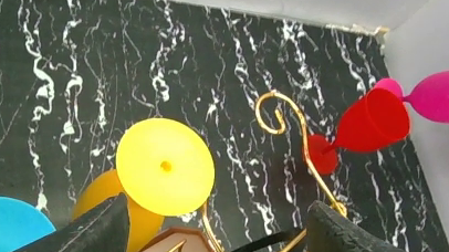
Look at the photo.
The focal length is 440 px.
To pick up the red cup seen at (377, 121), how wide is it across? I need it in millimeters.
75mm
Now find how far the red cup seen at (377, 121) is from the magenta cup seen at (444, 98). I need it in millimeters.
96mm
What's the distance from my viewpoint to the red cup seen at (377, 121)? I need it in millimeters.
658mm
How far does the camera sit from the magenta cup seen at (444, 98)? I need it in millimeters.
620mm
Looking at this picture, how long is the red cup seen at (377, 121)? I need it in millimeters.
111mm
